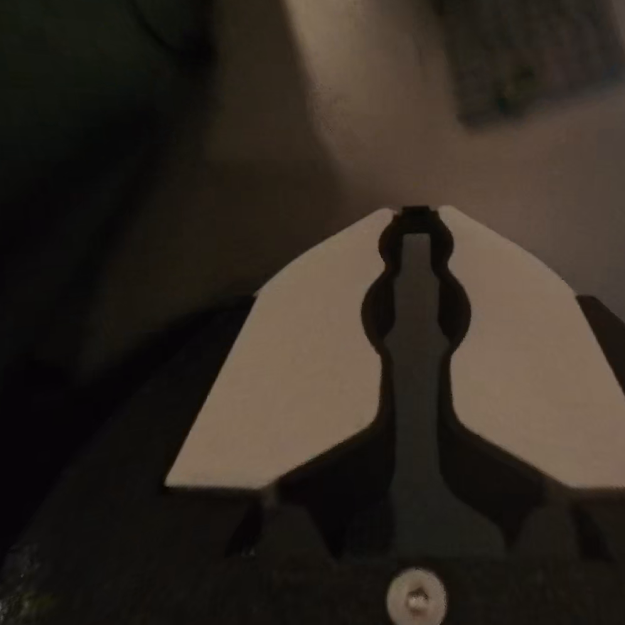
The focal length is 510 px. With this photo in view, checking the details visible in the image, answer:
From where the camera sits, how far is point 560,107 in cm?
16.6

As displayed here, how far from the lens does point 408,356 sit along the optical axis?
0.595ft

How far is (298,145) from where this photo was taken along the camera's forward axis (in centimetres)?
22.4

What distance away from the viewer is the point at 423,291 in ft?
0.60

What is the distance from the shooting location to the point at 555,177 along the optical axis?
0.16 metres

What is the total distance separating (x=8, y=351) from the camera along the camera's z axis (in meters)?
0.24

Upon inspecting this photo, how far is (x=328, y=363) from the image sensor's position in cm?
8.4

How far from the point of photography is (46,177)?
215 mm

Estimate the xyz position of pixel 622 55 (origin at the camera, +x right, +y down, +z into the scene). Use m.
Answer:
(0.115, -0.095, 0.157)

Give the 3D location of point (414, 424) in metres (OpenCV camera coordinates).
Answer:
(0.038, 0.037, 0.176)

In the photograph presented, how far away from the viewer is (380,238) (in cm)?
11.0
